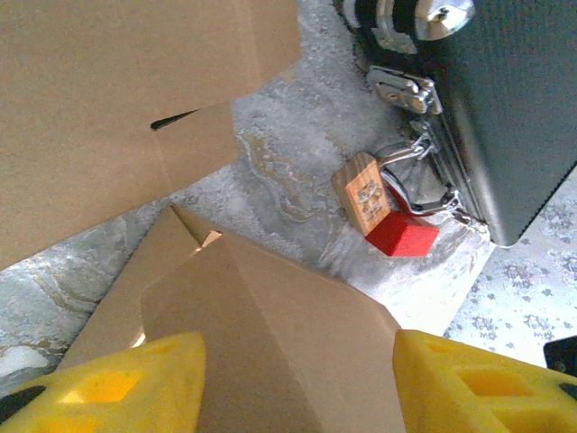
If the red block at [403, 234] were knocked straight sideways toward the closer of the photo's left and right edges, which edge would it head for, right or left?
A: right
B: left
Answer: A
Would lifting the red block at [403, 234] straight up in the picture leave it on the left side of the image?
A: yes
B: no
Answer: B
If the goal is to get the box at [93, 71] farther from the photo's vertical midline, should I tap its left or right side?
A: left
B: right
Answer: B
